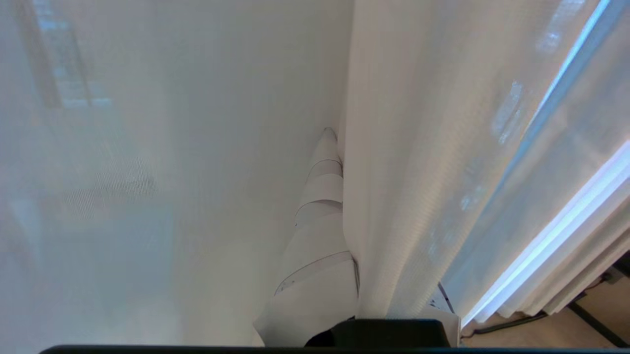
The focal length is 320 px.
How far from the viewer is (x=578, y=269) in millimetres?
1287

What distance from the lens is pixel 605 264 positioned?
1275 millimetres

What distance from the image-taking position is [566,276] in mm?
1314

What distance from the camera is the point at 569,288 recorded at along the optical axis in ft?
4.441

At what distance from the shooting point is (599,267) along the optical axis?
1288 mm
